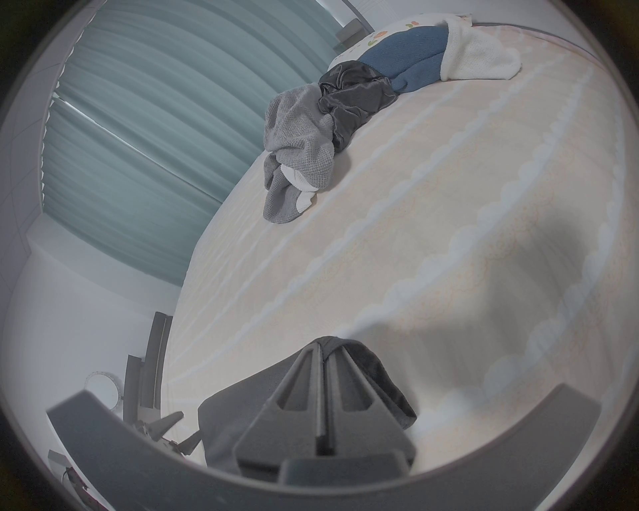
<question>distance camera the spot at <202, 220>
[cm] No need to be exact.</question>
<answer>149 cm</answer>
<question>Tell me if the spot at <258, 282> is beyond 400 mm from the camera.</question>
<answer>no</answer>
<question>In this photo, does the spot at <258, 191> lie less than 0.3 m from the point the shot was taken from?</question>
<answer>no</answer>
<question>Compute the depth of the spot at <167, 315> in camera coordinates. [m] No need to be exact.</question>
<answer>1.77 m</answer>
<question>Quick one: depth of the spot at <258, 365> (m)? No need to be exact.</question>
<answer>0.17 m</answer>
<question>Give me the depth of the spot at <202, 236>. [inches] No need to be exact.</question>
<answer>46 in</answer>
